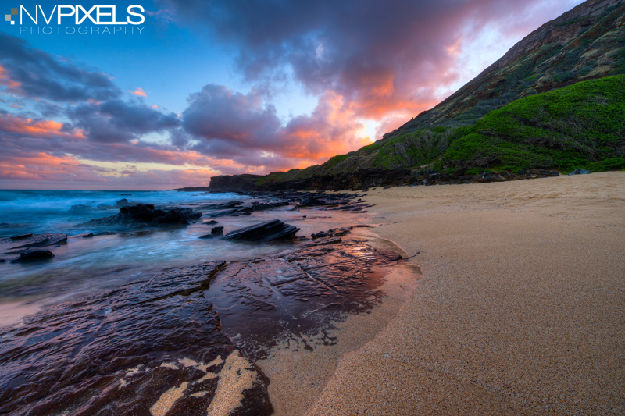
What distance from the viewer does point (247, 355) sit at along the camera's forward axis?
6.30 ft

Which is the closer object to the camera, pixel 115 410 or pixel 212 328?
pixel 115 410

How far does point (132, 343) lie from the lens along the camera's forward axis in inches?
82.1

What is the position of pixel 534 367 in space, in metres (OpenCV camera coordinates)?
(1.45, 1.04, 1.44)

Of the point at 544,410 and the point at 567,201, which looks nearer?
the point at 544,410

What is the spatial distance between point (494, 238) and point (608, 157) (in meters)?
16.7

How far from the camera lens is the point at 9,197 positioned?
99.2 feet

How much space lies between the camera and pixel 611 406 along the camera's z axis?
1166 mm

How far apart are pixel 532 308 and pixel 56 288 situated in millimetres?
6688

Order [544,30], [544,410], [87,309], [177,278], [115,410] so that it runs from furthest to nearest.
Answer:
[544,30]
[177,278]
[87,309]
[115,410]
[544,410]

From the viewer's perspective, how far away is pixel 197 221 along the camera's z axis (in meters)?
12.0

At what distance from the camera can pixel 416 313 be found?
2.28 m

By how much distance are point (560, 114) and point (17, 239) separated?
106 feet

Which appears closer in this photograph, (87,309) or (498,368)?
(498,368)

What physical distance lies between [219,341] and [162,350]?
483 millimetres

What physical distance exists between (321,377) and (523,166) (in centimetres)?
1869

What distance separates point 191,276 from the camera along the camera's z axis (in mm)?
3732

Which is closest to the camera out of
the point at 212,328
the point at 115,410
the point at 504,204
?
the point at 115,410

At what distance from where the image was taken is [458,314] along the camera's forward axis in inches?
84.0

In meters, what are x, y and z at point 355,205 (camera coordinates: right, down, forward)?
(2.68, -0.15, 13.91)

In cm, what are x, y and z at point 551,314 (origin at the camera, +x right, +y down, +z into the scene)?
(206, 92, 190)

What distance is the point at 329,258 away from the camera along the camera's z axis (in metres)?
4.38

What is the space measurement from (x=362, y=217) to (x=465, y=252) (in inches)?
237
